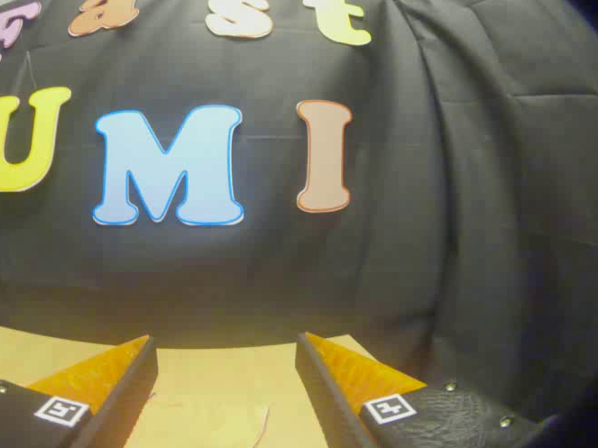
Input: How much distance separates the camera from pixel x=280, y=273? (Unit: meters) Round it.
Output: 0.77 meters
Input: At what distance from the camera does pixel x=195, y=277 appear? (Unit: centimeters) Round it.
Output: 68 centimeters
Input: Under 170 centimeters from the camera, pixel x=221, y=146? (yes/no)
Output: yes
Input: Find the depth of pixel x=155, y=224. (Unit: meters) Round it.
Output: 0.64 meters
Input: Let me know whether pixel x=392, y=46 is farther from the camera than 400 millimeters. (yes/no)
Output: yes
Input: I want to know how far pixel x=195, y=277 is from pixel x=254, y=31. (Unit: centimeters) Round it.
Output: 91 centimeters
